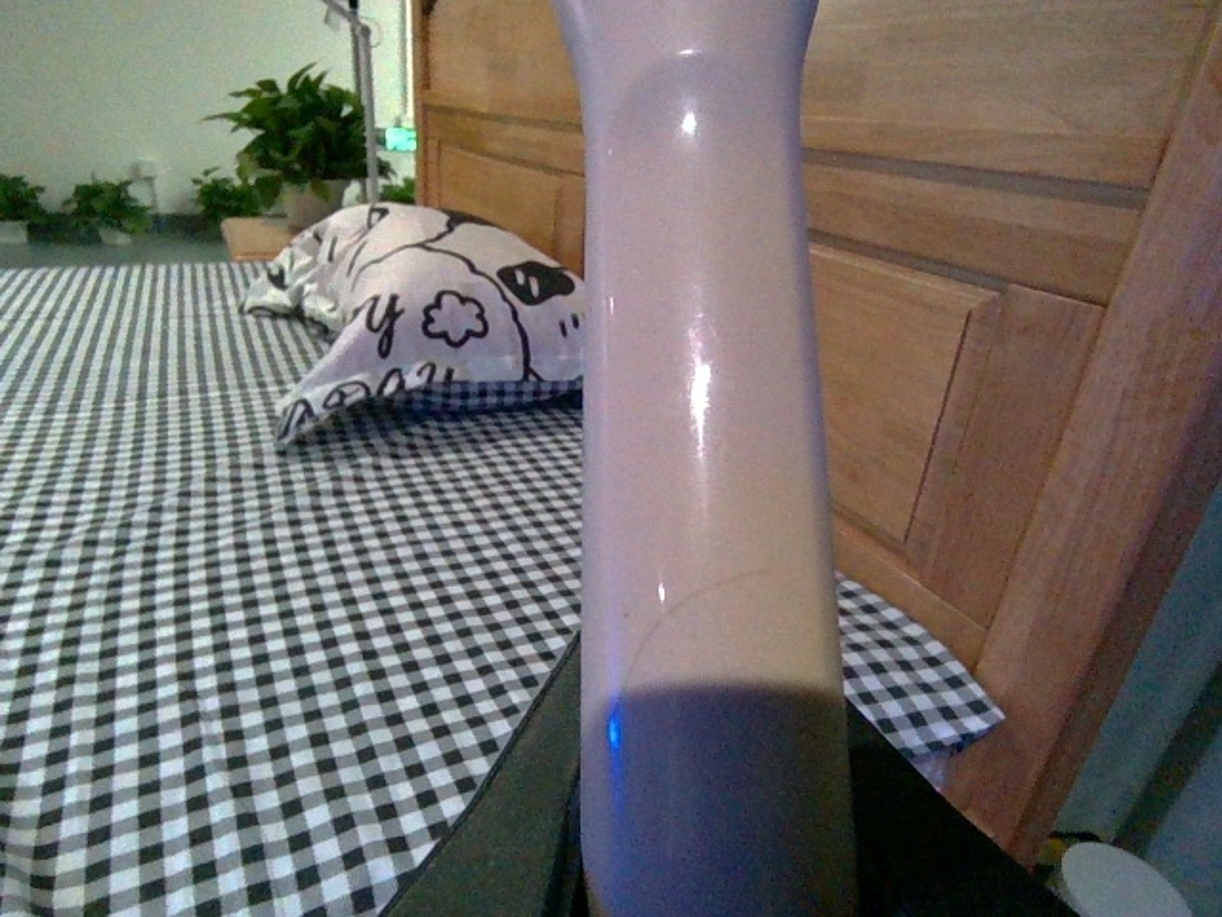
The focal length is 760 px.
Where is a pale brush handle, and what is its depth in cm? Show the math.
Location: (703, 383)
Edge pixels: (585, 462), (826, 453)
Size in the image = sqrt((826 - 585)^2 + (462 - 453)^2) = 241 px
True size: about 2.4 cm
Distance from the camera = focal length * true size / size in the image = 760 * 2.4 / 241 = 7.6 cm
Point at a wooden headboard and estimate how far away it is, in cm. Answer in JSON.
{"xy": [955, 325], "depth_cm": 53.5}
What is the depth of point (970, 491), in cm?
53.2
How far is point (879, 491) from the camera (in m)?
0.602
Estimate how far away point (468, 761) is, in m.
0.422
